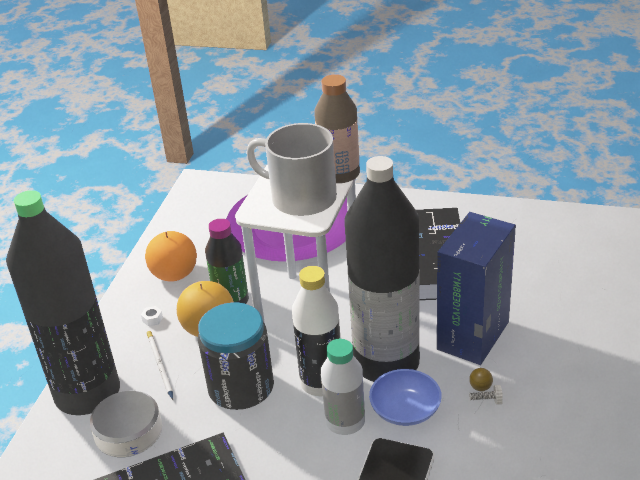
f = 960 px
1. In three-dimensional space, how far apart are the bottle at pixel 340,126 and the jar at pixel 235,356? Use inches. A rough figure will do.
That's roughly 12 inches.
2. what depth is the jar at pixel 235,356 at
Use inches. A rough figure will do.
46 inches or so.
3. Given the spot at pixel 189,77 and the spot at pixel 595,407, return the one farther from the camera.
The spot at pixel 189,77 is farther.
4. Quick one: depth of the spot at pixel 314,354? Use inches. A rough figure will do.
47 inches or so.
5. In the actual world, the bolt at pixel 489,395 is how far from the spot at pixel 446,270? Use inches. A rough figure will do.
6 inches or so.
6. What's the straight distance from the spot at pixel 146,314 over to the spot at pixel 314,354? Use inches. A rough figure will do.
About 12 inches, straight-line.
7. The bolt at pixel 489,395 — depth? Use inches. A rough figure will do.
Around 47 inches.
